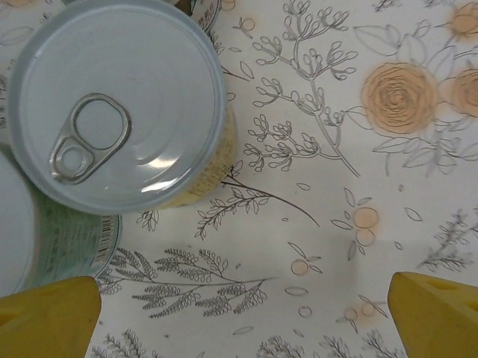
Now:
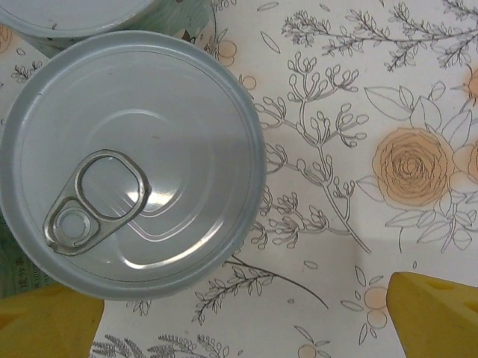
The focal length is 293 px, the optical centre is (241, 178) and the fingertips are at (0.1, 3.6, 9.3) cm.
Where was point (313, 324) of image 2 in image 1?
[305, 241]
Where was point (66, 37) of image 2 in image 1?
out of view
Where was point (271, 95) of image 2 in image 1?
[268, 34]
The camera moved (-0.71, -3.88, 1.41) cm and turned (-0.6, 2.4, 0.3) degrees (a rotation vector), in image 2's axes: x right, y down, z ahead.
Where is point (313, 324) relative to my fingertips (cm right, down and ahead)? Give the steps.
Match in image 1: (305, 241)
Lens distortion: small
Without the rotation = (305, 241) rotated by (0.6, -2.4, -0.3) degrees = (292, 237)
Shift in y = 237 − 324 = -87 px
Pixels from centre = 237 − 178 = 59 px
Depth = (focal length × move down − pixels from centre × move ahead) ÷ shift = (293 × (-3.88) − 59 × 1.41) ÷ (-87) = (-1136.84 − 83.19) ÷ (-87) = -1220.03 ÷ (-87) = 14.0 cm
Right of the camera = (x − centre x) × depth ÷ focal length = (313 − 241) × 14.0 ÷ 293 = 3.4 cm
Down from the camera = (y − centre y) × depth ÷ focal length = (324 − 178) × 14.0 ÷ 293 = 7.0 cm
Offset = (right, down, depth) − fingertips = (3.4, 7.0, 14.0) − (0.1, 3.6, 9.3) = (3.3, 3.4, 4.7) cm
Between the fingers? no
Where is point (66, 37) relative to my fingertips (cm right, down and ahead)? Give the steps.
Match in image 1: out of view, so can't triangulate
Depth ≈ 8.3 cm
Right of the camera = (x − centre x) × depth ÷ focal length = (66 − 241) × 8.3 ÷ 293 = -5.0 cm
Down from the camera = (y − centre y) × depth ÷ focal length = (37 − 178) × 8.3 ÷ 293 = -4.0 cm
Offset = (right, down, depth) − fingertips = (-5.0, -4.0, 8.3) − (0.1, 3.6, 9.3) = (-5.1, -7.6, -1.0) cm
Between the fingers? no
